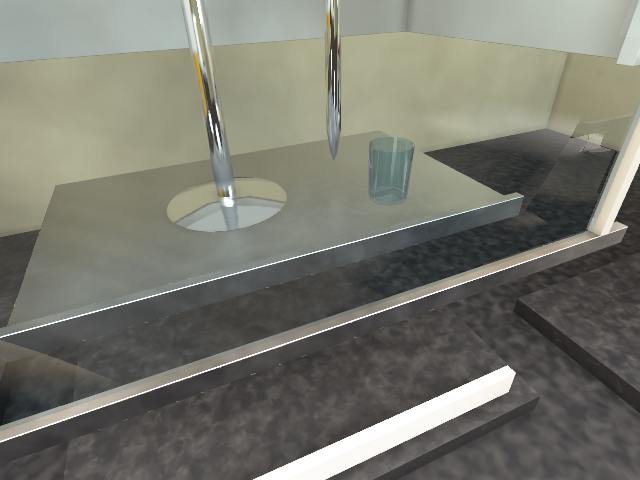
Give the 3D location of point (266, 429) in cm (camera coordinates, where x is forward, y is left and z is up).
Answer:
(109.3, 15.1, -53.5)

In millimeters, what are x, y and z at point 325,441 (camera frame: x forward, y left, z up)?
(1059, -15, -551)

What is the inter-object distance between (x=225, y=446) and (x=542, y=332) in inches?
46.31

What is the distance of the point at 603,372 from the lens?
1.255 metres

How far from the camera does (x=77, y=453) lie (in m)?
1.050

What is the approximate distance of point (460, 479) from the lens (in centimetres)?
103.4

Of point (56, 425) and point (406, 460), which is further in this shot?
point (406, 460)

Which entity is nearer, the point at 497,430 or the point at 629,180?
the point at 629,180

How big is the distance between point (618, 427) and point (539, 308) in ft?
1.446

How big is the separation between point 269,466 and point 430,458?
0.436m

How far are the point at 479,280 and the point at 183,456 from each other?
89.5 centimetres

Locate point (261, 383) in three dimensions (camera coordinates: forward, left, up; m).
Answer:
(1.221, 0.184, -0.453)

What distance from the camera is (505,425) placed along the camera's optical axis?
3.795 ft

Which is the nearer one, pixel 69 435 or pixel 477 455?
pixel 69 435

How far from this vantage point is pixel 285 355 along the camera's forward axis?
0.572 meters

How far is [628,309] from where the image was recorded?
4.758 feet

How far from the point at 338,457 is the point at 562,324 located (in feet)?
3.232

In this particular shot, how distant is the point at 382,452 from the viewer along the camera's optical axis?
103.0 centimetres

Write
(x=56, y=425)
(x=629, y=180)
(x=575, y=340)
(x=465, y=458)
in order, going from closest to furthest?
(x=56, y=425) → (x=629, y=180) → (x=465, y=458) → (x=575, y=340)

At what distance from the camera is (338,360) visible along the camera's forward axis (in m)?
1.288

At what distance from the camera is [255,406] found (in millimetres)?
1154

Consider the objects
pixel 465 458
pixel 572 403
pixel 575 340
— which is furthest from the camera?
pixel 575 340

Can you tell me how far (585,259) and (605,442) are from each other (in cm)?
97.9
